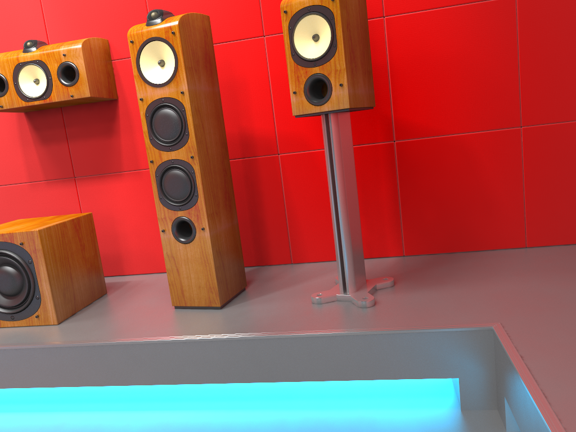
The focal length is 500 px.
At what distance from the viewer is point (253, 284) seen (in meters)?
2.04

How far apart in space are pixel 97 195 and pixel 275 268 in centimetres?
93

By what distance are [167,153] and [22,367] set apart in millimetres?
868

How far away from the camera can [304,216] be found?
7.30 ft

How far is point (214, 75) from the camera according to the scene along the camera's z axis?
1828 millimetres

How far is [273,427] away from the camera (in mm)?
1465

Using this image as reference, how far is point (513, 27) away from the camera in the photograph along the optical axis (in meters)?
1.94

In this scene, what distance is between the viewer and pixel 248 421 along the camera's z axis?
4.96 feet

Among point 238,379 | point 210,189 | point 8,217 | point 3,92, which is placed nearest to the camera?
point 238,379

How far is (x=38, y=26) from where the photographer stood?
7.46ft

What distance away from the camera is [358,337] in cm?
145

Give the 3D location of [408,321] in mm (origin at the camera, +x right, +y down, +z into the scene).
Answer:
(359, 313, 1482)

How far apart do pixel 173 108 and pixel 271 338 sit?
2.72 feet

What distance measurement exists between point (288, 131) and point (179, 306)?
2.85 ft

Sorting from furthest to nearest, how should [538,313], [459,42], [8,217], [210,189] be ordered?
[8,217] → [459,42] → [210,189] → [538,313]

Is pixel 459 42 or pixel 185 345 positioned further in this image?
pixel 459 42

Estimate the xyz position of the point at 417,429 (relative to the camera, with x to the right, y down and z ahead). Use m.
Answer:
(0.36, 0.59, 1.37)

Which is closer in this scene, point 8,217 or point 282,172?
point 282,172

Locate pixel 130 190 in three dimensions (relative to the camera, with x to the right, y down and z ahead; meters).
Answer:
(-0.74, -0.12, 2.35)

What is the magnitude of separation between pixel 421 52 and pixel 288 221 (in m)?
0.90

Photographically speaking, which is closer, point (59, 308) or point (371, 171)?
point (59, 308)

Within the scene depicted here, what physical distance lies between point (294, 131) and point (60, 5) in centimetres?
120

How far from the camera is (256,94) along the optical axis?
216 cm
